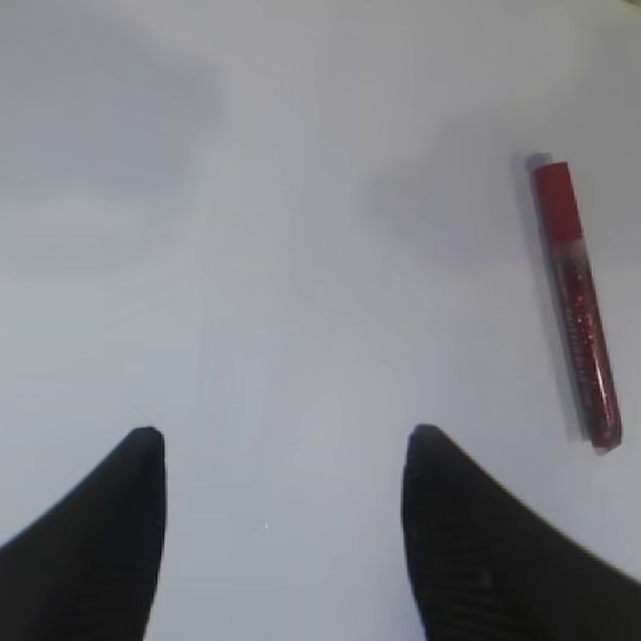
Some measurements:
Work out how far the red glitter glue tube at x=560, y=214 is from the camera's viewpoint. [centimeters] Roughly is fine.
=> 27
